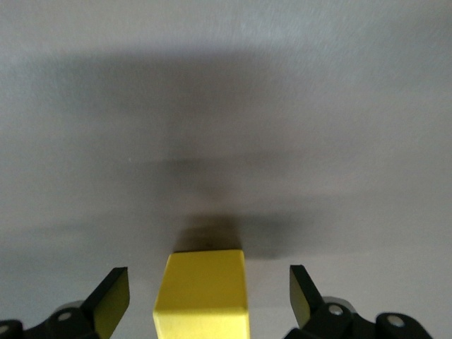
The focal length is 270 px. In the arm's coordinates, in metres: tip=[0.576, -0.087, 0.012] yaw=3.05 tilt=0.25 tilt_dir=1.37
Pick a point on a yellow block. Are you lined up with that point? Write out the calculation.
Yellow block: at (201, 304)
Spot straight below the gripper: (209, 270)
Error right in the image ≈ -0.002 m
Error up in the image ≈ 0.000 m
Image right, in the arm's axes = (cos(yaw), sin(yaw)) = (cos(3.05), sin(3.05)) = (-0.996, 0.091)
Image up, in the arm's axes = (-sin(yaw), cos(yaw)) = (-0.091, -0.996)
Move = error right × image right + error up × image up = -0.002 × (-0.996, 0.091) + 0.000 × (-0.091, -0.996) = (0.002, 0.000) m
Goal = tip + move = (0.576, -0.087) + (0.002, 0.000) = (0.578, -0.087) m
Distance to move = √(0.002² + 0.000²) = 0.002 m
Lined up (within 0.02 m)? 0.002 < 0.02, so yes
